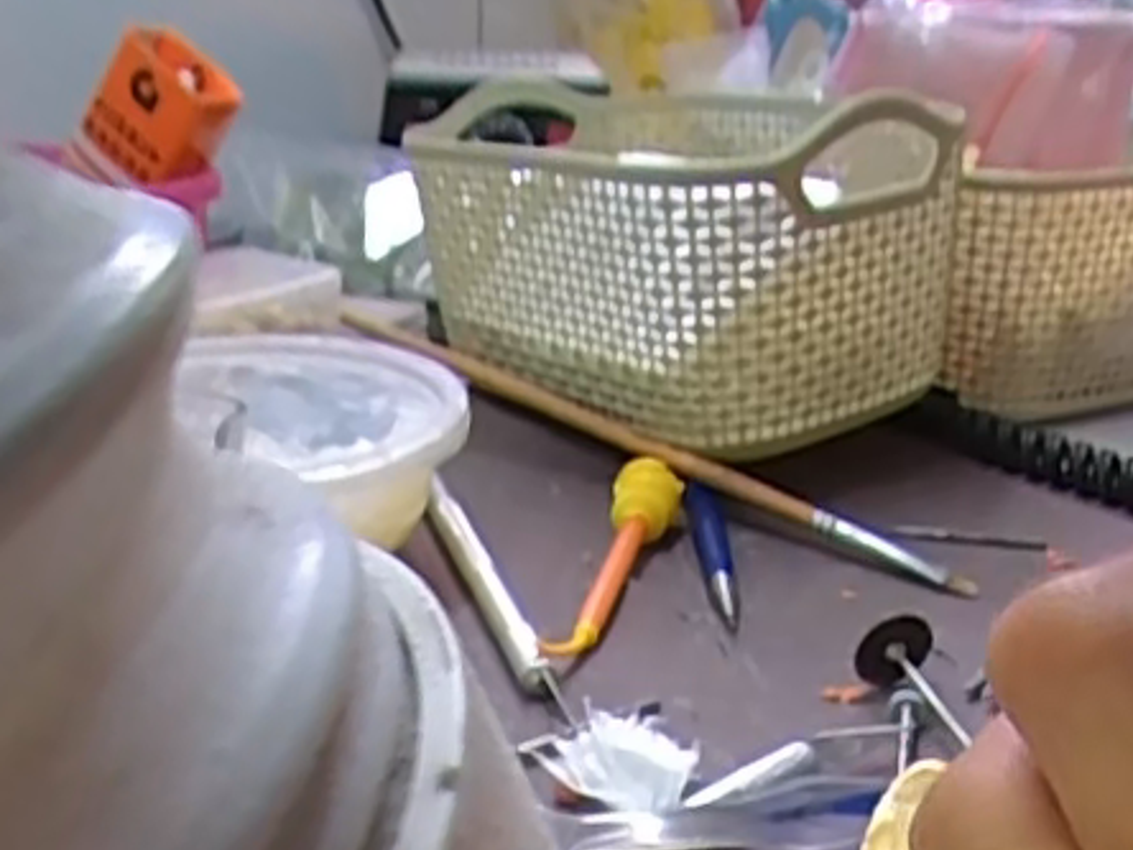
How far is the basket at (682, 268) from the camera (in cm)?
42.8
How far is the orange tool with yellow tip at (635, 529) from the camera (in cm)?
33.3
